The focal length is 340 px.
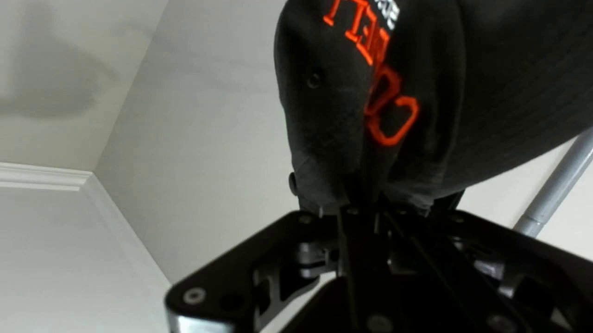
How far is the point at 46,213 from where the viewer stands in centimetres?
102.8

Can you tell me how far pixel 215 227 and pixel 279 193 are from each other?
21.7 cm

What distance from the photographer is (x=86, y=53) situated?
3.226 feet

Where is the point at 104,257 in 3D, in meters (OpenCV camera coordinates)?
(-0.559, 0.261, 0.976)

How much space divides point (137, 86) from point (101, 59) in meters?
0.128

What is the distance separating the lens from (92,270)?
0.926 metres

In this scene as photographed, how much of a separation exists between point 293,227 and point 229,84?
2.893 ft

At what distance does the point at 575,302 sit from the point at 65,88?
123.2 cm

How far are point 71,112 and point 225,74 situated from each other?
0.534 meters

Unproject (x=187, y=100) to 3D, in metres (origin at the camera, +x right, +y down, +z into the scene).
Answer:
(-0.327, -0.198, 1.003)

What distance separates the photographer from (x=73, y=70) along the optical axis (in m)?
0.994

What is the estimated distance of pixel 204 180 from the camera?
0.944 m

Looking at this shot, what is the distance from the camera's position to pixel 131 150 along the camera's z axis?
1119 mm

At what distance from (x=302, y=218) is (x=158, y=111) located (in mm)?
1052

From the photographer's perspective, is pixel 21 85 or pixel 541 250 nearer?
pixel 541 250

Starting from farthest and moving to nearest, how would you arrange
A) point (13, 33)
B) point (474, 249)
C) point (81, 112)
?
1. point (81, 112)
2. point (13, 33)
3. point (474, 249)

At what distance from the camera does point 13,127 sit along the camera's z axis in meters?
1.004

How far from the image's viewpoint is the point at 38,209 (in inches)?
40.56

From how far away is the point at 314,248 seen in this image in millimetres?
120

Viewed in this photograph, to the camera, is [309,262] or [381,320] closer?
[381,320]

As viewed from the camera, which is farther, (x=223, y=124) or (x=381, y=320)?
(x=223, y=124)

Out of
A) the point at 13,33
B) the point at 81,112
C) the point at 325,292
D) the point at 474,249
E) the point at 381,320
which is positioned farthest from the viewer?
the point at 81,112

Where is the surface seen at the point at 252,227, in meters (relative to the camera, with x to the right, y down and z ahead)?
(-0.117, 0.154, 0.862)
